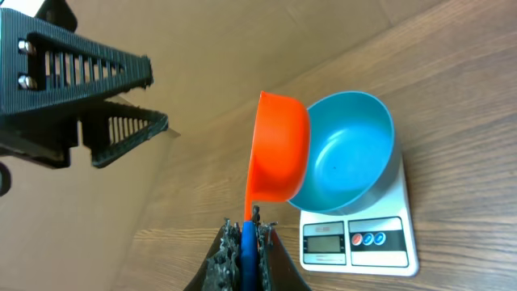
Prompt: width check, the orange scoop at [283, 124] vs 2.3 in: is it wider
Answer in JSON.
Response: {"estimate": false}

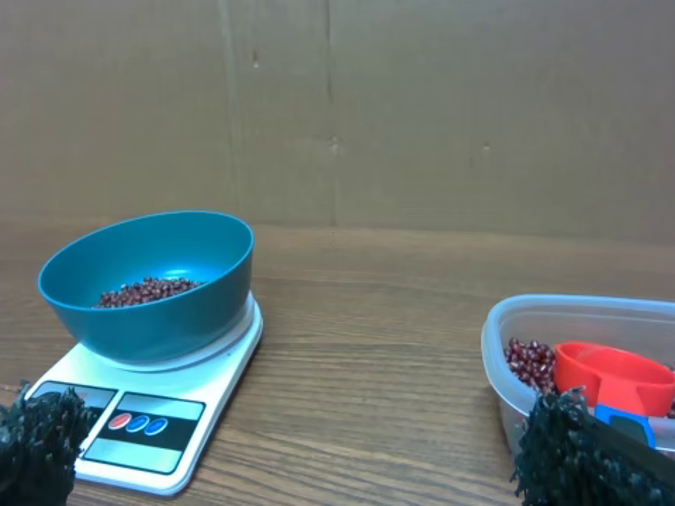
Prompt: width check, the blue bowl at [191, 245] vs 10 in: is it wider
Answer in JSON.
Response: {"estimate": false}

